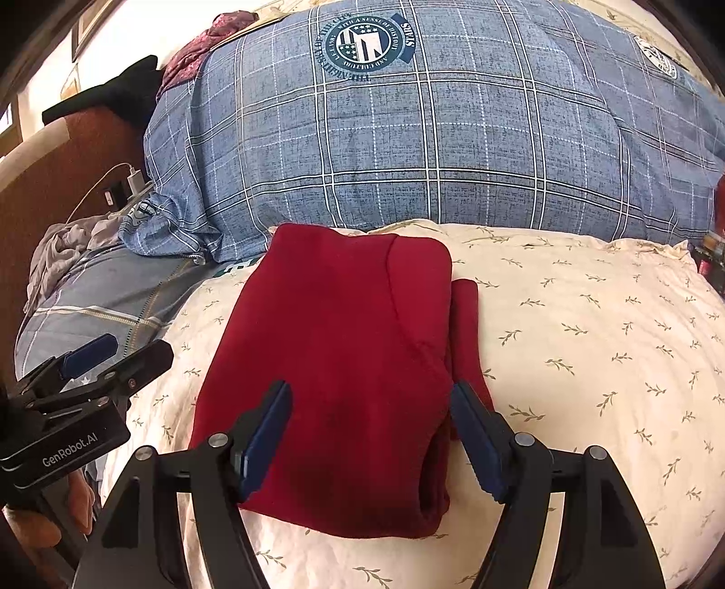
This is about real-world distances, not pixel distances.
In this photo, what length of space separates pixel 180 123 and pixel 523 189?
0.631 m

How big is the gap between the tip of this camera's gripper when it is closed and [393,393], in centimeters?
2.0

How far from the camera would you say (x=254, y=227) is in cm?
43.5

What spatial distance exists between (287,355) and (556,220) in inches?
15.24

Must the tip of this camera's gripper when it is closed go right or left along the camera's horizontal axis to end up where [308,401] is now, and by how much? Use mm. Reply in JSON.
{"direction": "left", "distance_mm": 35}

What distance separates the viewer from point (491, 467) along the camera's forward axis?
2.62 inches

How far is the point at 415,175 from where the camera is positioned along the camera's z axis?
34.2 centimetres

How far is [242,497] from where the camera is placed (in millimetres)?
59

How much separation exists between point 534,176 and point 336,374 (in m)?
0.355

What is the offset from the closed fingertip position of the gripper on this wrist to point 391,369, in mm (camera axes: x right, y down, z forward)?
(12, -3, 25)

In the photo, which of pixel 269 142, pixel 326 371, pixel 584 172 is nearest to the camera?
pixel 326 371

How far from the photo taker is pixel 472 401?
93 millimetres

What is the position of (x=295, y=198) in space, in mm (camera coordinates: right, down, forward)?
(-112, -170, 391)

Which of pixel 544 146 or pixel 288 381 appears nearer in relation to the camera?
pixel 288 381

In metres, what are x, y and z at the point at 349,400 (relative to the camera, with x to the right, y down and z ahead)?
(-0.011, 0.050, 0.146)

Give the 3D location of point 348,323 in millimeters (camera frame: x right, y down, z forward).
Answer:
(-13, 9, 187)

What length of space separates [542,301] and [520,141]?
0.227 metres

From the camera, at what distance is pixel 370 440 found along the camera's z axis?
0.417 ft

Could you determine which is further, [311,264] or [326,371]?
[311,264]

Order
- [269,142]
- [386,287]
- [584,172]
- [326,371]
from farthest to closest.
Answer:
[269,142]
[584,172]
[386,287]
[326,371]

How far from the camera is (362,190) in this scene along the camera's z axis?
0.367 meters

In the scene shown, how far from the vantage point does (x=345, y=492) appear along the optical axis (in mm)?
110

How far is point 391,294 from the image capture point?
19.9 cm

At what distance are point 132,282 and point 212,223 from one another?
0.620 feet

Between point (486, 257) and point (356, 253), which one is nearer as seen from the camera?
point (356, 253)

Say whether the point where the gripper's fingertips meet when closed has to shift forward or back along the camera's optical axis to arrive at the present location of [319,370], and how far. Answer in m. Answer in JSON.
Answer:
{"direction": "forward", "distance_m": 0.036}

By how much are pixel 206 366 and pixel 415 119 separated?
40.2cm
